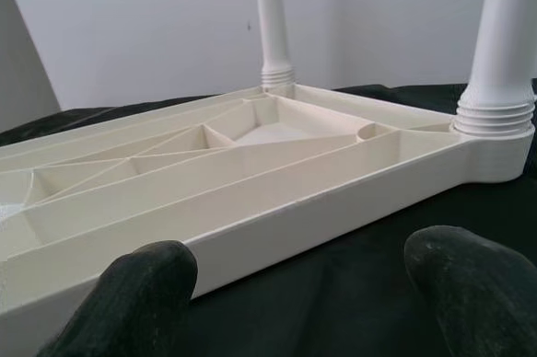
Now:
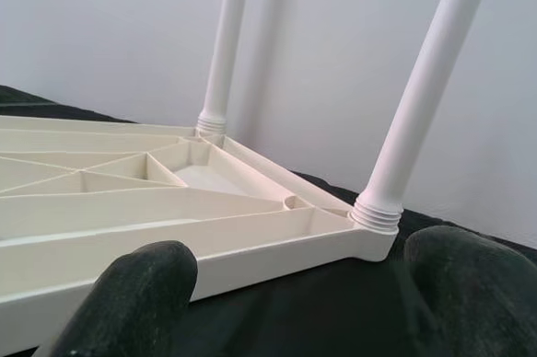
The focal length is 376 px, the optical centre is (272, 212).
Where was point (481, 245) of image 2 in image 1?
on the gripper
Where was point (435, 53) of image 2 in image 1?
out of view
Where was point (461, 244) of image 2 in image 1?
on the gripper
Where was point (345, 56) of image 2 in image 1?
out of view
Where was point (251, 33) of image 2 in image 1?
out of view
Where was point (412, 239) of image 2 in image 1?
on the gripper
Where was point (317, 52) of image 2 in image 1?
out of view
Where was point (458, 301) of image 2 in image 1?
on the gripper
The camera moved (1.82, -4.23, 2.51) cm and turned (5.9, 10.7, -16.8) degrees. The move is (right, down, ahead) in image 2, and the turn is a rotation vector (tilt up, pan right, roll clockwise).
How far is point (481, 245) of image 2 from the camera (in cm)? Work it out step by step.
Match in image 1: it moves with the camera, so can't triangulate
Estimated depth ~ 7.8 cm
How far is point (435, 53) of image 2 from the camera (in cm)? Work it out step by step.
Match in image 1: out of view, so can't triangulate
Estimated depth ~ 29.5 cm
